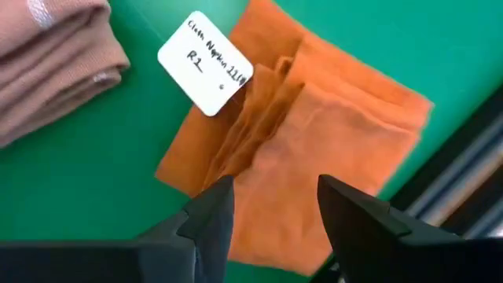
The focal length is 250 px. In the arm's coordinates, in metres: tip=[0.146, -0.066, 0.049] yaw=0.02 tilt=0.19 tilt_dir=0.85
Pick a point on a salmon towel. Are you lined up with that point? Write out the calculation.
Salmon towel: pixel (84, 54)
Going straight down, the gripper lands at: (260, 152)
Gap right in the picture ~ -0.096 m
Gap up in the picture ~ 0.058 m
Picture right, in the arm's axes = (cos(yaw), sin(yaw)) = (cos(0.02), sin(0.02)) = (1.000, 0.020)
Picture up, in the arm's axes = (-sin(yaw), cos(yaw)) = (-0.020, 1.000)
Move = gap right * picture right + gap up * picture up = -0.096 * (1.000, 0.020) + 0.058 * (-0.020, 1.000) = (-0.097, 0.056) m
New position = tip + move = (0.146, -0.066) + (-0.097, 0.056) = (0.049, -0.010) m
Distance to move = sqrt((-0.097)**2 + 0.056**2) = 0.112 m
Lined up (within 0.02 m)? 0.112 >= 0.02, so no
